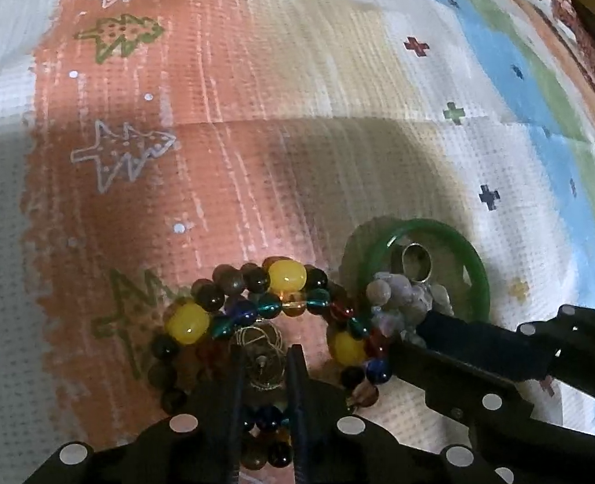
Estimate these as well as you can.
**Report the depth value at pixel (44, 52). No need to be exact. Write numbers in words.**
twelve centimetres

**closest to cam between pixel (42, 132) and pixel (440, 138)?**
pixel (42, 132)

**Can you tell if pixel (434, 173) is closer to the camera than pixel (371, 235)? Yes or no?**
no

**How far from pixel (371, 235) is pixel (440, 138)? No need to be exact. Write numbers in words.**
nine centimetres

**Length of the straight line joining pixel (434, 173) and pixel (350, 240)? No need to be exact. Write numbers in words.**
seven centimetres

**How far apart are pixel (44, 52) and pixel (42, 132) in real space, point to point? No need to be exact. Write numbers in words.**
four centimetres

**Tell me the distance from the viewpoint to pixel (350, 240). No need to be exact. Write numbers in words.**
fifteen centimetres

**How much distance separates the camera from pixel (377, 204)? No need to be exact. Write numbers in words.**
sixteen centimetres

